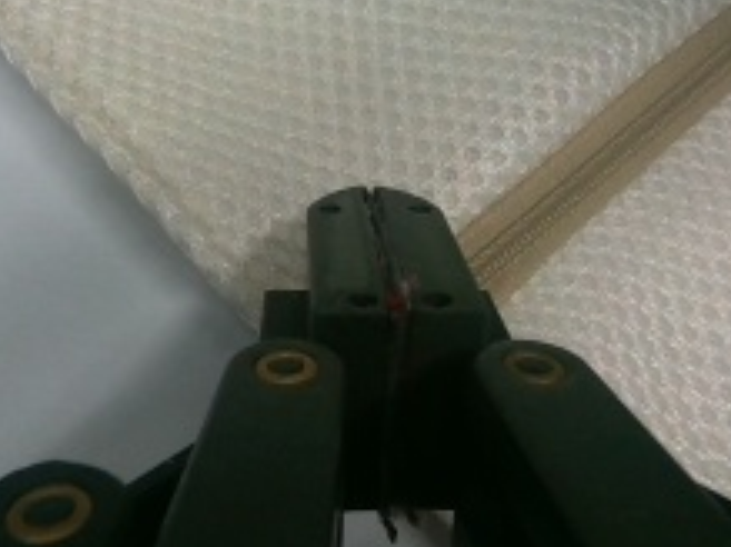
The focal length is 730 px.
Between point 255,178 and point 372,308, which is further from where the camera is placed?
point 255,178

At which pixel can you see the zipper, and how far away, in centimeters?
(662, 105), 12.6 centimeters

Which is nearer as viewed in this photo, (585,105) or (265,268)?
(265,268)

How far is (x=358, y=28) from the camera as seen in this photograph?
13.2 cm

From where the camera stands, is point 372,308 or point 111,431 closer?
point 372,308

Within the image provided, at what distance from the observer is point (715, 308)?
4.28 inches

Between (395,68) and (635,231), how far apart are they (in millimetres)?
50

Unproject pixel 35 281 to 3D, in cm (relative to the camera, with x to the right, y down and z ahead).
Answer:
(-5.1, 0.1, 10.8)

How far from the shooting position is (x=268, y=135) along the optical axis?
12.2cm

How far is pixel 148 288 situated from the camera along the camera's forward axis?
111 millimetres

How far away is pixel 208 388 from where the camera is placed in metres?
0.11

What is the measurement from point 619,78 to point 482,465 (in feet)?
0.29

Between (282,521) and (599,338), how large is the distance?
0.212ft

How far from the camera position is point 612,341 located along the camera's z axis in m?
0.10

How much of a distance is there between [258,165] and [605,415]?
0.231 feet

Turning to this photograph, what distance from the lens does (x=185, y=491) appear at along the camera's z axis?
5.4 cm

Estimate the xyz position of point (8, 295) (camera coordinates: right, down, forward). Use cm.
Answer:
(-5.5, 0.3, 10.7)

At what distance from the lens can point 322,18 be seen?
0.13m
